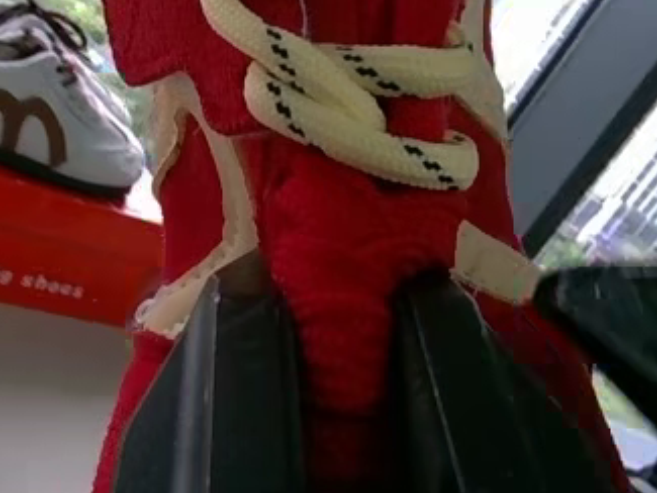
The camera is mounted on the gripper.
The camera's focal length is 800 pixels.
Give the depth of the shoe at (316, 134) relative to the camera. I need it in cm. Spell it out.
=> eight centimetres
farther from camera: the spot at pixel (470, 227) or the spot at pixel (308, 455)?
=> the spot at pixel (470, 227)
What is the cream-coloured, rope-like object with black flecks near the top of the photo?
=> A lace
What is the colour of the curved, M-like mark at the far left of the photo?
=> Brown
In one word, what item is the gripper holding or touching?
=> Shoe
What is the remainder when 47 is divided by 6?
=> Five
